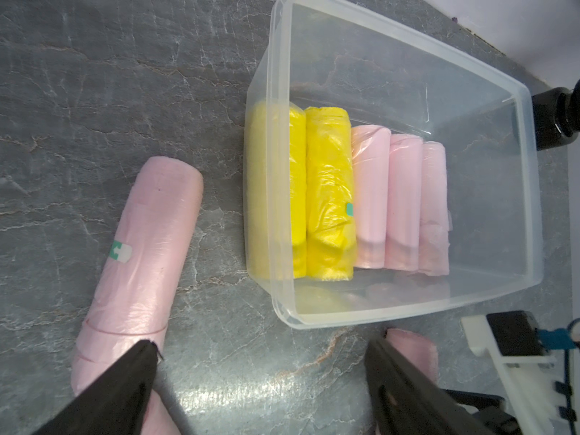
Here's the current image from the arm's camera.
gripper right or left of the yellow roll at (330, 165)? left
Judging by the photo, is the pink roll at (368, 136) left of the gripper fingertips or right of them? right
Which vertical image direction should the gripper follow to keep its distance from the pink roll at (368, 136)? down
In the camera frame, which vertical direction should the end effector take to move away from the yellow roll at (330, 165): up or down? down
